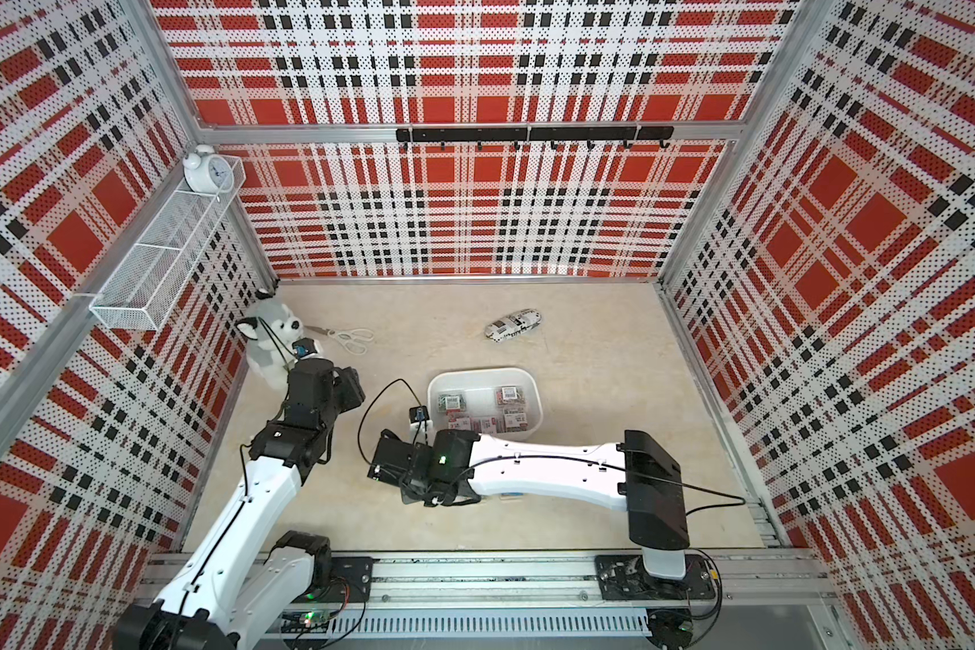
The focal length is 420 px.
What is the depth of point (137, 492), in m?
0.750
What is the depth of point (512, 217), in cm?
113.8
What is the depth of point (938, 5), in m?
0.574
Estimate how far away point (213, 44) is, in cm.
79.8
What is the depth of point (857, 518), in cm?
69.3
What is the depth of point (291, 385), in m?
0.596
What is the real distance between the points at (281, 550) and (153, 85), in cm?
87.6
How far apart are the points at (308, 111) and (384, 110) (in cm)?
16.2
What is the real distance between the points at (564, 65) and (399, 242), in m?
0.606
